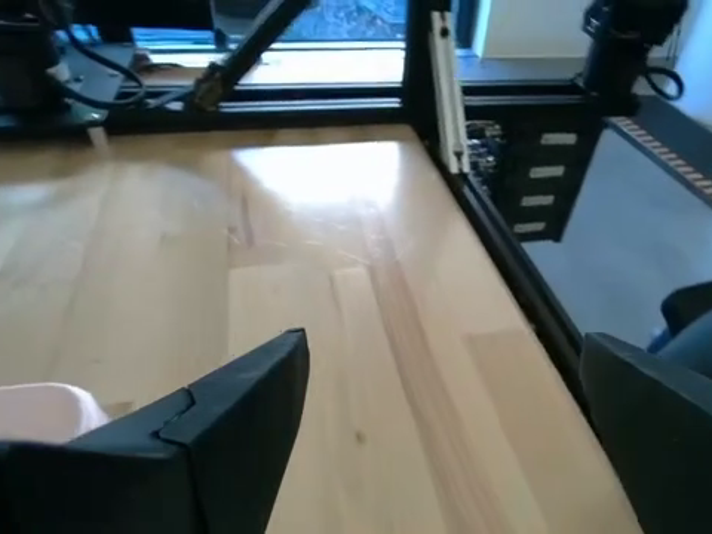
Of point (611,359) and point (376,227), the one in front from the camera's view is point (611,359).
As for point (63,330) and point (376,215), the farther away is point (376,215).
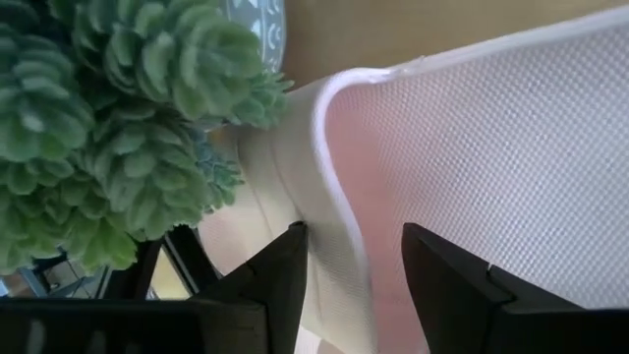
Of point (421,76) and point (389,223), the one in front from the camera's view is point (421,76).
